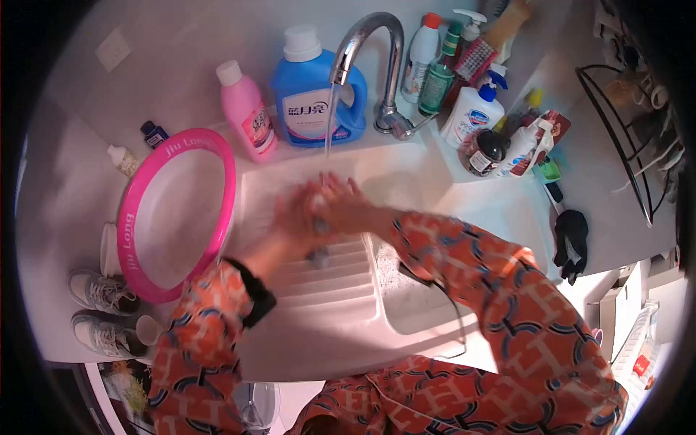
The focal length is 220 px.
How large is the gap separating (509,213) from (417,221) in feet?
1.200

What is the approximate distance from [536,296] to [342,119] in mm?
432

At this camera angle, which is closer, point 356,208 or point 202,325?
point 202,325

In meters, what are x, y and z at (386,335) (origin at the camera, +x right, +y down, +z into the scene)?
(0.058, 0.200, 0.357)

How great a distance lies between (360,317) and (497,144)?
0.396 metres

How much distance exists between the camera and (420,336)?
35.0cm

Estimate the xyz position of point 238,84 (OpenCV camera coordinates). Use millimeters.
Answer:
(-190, -229, 280)

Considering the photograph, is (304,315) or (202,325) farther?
(304,315)

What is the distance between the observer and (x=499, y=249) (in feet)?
0.665

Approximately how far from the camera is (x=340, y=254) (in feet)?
1.314

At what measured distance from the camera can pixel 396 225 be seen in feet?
0.985

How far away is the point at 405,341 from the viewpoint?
35.1 centimetres

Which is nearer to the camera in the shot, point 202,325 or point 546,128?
point 202,325

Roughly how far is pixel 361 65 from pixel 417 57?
12.4 centimetres

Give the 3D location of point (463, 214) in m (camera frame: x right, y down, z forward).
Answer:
(0.278, -0.021, 0.513)

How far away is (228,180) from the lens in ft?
1.039

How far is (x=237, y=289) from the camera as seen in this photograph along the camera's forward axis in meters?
0.227

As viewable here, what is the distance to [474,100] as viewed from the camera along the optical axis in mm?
316

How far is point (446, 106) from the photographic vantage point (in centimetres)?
42.6

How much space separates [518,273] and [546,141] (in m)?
0.351

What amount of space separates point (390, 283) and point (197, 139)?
53.4 centimetres
